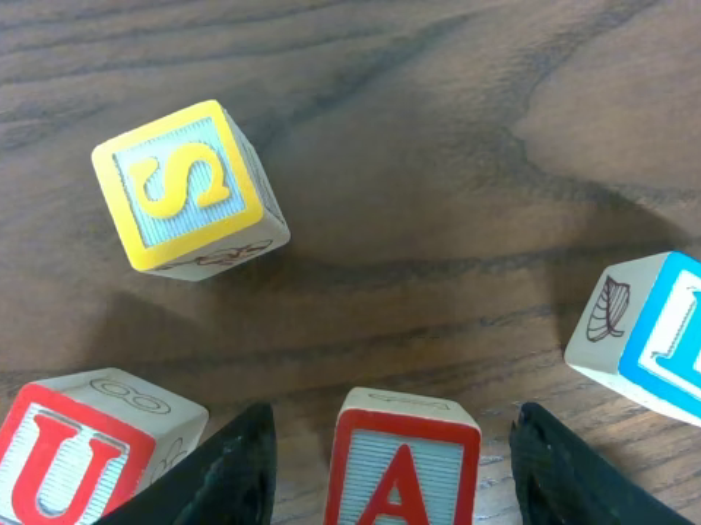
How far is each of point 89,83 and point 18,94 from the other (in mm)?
20

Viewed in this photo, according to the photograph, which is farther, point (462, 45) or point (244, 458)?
point (462, 45)

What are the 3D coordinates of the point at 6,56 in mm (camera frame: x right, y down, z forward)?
(-99, -60, 145)

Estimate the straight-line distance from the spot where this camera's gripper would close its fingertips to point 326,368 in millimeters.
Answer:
35

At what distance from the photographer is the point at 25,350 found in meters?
0.133

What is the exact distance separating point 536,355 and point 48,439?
11.3 cm

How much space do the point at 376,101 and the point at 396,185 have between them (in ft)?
0.084

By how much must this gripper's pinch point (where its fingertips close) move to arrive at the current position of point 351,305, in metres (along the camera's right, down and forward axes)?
(-0.007, -0.022, 0.034)

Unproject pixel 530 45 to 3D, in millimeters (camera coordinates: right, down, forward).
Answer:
(53, -64, 135)

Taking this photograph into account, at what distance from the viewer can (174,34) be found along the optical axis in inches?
5.60

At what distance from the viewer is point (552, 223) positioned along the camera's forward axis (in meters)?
0.128

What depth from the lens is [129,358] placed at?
0.131 meters

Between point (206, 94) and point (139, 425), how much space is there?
90 mm

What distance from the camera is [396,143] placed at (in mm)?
134

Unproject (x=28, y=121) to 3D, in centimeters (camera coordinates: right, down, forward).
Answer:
(-9.1, -4.0, 14.2)

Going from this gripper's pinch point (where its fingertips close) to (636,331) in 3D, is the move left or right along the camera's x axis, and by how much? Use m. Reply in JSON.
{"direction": "right", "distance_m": 0.052}

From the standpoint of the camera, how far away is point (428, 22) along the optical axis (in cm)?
13.8

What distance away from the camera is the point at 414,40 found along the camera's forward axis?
137 mm

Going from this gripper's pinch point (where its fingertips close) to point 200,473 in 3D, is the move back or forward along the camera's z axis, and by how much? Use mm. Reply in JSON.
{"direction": "back", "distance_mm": 28}

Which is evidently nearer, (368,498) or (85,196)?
(368,498)

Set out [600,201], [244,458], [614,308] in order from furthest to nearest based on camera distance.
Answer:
[600,201]
[614,308]
[244,458]

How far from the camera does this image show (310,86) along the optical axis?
0.137 meters

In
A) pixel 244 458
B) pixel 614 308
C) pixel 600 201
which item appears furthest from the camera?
pixel 600 201

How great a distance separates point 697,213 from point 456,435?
0.096 meters

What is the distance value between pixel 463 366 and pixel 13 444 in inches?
3.94

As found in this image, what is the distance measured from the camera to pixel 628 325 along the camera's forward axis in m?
0.096

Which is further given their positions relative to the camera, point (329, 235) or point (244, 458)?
point (329, 235)
